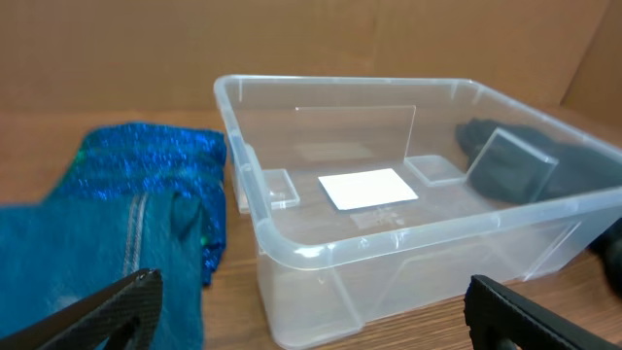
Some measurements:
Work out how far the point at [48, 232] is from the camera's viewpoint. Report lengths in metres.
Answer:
about 0.235 m
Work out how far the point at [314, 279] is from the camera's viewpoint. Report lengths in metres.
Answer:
about 0.202 m
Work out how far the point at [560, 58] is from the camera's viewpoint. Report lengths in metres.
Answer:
about 0.825 m
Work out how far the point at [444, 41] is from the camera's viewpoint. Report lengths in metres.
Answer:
about 0.684 m
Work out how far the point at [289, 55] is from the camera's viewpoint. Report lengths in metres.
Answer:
about 0.594 m
